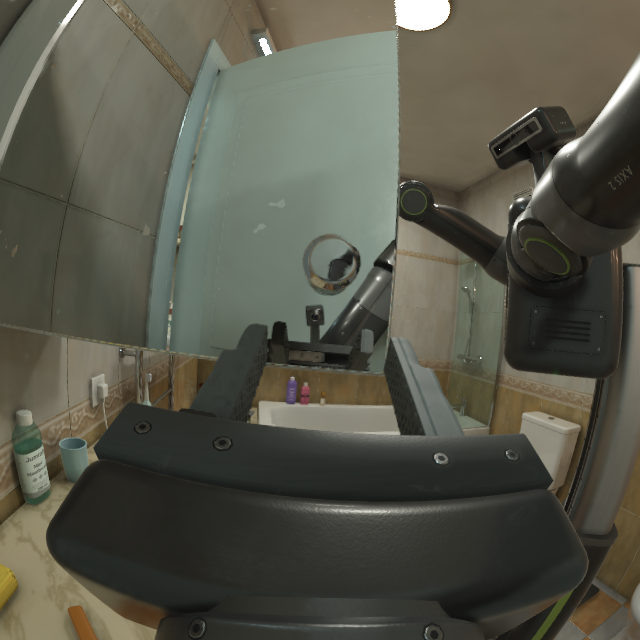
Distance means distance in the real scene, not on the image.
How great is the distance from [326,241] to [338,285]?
0.026 m

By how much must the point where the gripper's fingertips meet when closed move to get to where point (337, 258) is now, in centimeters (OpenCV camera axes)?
(0.6, -4.9, 1.7)

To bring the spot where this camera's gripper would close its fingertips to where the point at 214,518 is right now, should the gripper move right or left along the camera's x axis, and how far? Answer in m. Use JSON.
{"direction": "left", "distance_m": 0.023}

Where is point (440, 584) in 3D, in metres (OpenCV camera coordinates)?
(0.020, 0.043, 0.038)

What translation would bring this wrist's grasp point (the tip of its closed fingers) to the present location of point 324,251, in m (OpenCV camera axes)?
(-0.001, -0.053, 0.017)

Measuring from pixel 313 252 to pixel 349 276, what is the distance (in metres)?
0.025

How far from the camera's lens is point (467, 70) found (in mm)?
1218

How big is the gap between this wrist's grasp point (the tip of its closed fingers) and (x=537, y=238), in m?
0.281

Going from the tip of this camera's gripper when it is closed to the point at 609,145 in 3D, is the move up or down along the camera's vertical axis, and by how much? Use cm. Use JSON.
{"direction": "up", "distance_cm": 13.0}

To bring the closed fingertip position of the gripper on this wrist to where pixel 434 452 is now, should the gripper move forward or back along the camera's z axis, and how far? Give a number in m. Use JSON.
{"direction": "back", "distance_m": 0.094}

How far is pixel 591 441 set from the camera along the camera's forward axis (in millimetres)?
400

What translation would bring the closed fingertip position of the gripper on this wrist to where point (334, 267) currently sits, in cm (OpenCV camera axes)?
(0.4, -4.4, 1.7)

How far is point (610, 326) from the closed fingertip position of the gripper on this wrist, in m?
0.425

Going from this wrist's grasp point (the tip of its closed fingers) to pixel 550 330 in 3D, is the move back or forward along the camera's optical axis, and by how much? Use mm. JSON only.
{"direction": "forward", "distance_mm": 208}

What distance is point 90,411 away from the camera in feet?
2.395

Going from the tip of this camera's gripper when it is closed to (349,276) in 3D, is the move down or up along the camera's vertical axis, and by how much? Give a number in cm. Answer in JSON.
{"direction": "up", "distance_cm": 3.9}

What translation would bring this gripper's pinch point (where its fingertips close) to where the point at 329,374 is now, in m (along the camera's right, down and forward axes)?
(0.074, 0.432, 2.465)

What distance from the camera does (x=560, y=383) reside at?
61.38 inches

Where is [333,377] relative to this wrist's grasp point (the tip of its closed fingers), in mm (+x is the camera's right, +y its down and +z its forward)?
(107, 458, 2472)

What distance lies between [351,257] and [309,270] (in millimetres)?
25
